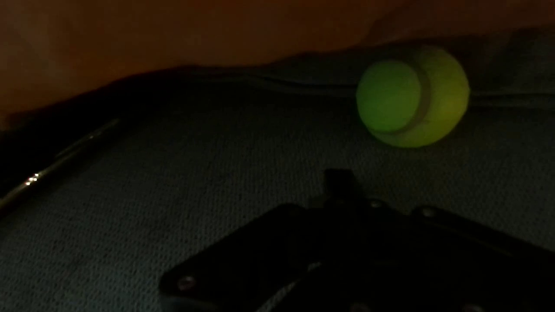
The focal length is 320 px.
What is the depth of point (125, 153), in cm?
22.9
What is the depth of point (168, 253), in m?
0.17
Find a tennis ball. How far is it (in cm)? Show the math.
Position in the image: (412, 97)
Endpoints: (399, 57), (429, 144)
Size in pixels = √((429 - 399)² + (144 - 57)²) = 92 px
Actual size ≈ 5.4 cm
Depth = focal length × actual size / size in pixels = 320 × 5.4 / 92 = 18.8 cm
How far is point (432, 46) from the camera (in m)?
0.18
